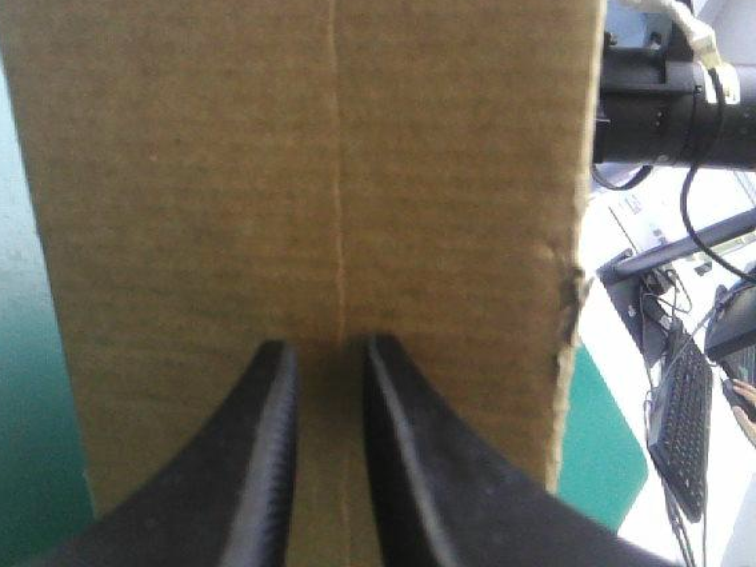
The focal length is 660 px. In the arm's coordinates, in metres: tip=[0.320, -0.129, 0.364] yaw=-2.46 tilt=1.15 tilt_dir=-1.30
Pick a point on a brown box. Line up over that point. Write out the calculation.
Brown box: pixel (310, 136)
Spot straight below the gripper: (306, 399)
Gap right in the picture ≈ -0.023 m
Gap up in the picture ≈ 0.033 m
Picture right, in the arm's axes = (cos(yaw), sin(yaw)) = (cos(-2.46), sin(-2.46)) = (-0.777, -0.630)
Picture up, in the arm's axes = (-sin(yaw), cos(yaw)) = (0.630, -0.777)
Move = gap right × picture right + gap up × picture up = -0.023 × (-0.777, -0.630) + 0.033 × (0.630, -0.777) = (0.039, -0.011) m
Goal = tip + move = (0.320, -0.129) + (0.039, -0.011) = (0.359, -0.140) m
Distance to move = √(0.039² + (-0.011)²) = 0.041 m
Lined up to begin with (within 0.02 m)? 0.041 ≥ 0.02, so no
